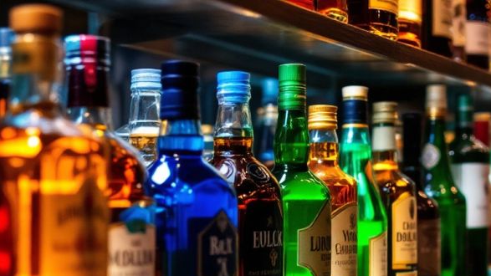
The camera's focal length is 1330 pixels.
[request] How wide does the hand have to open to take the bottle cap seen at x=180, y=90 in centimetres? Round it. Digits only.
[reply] 3
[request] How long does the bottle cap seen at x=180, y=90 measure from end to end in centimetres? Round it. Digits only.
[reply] 5
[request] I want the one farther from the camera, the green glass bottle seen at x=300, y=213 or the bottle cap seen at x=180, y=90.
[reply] green glass bottle
